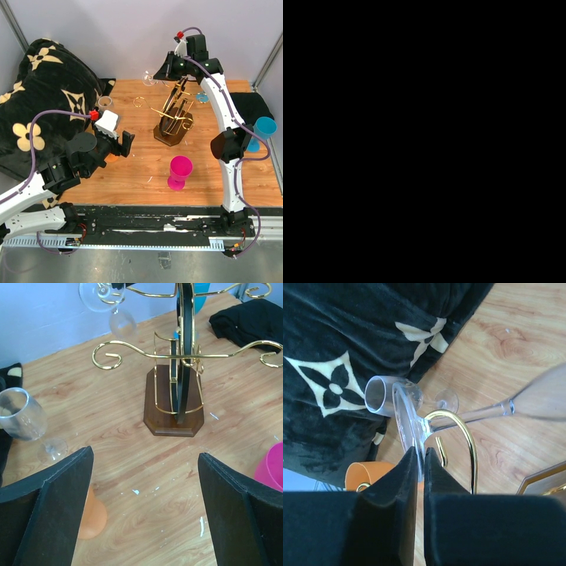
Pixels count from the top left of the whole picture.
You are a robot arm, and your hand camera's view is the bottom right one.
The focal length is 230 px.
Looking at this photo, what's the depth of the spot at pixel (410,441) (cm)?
16.7
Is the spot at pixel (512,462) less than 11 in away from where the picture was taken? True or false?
False
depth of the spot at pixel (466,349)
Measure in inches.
18.0
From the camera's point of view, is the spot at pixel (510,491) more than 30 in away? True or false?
False
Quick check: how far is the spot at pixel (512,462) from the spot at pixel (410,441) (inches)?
10.9
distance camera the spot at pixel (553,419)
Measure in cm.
34.6
